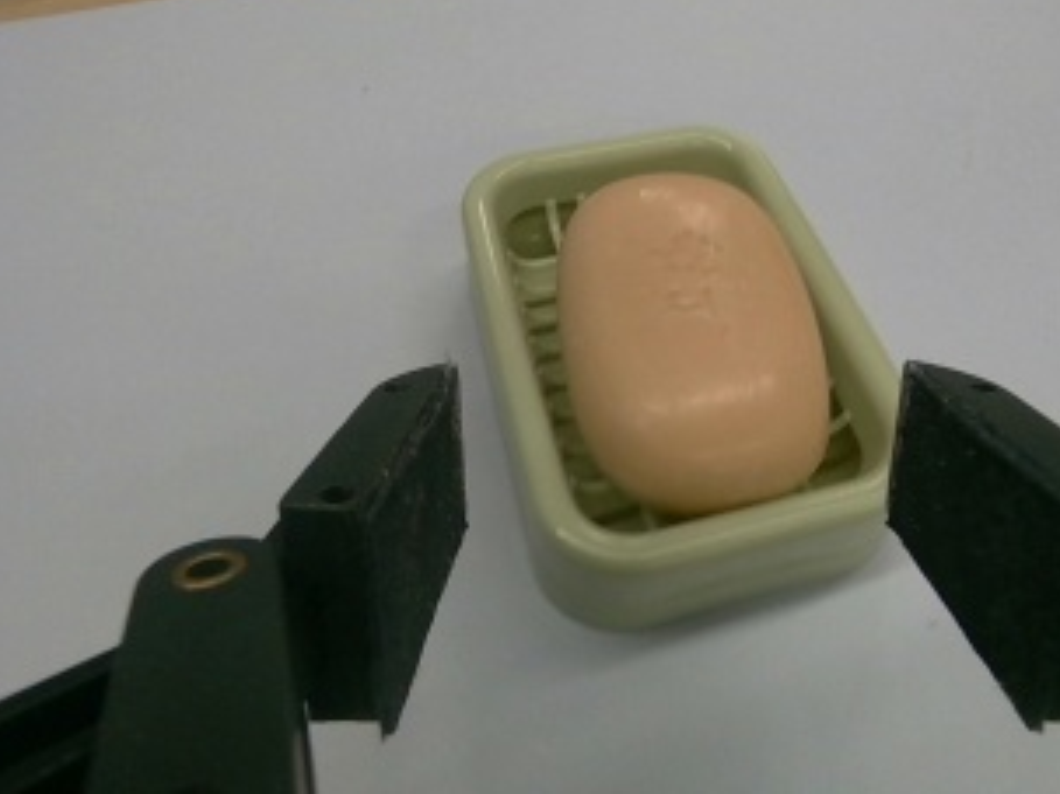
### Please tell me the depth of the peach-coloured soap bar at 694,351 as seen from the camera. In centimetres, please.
About 16.1 centimetres from the camera.

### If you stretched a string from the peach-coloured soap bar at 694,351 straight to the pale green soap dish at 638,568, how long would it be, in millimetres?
Somewhere around 46 millimetres.

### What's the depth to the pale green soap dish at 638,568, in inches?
It's 5.8 inches away.

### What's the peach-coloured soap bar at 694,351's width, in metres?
0.056 metres

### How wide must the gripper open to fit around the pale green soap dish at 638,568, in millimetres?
About 86 millimetres across.

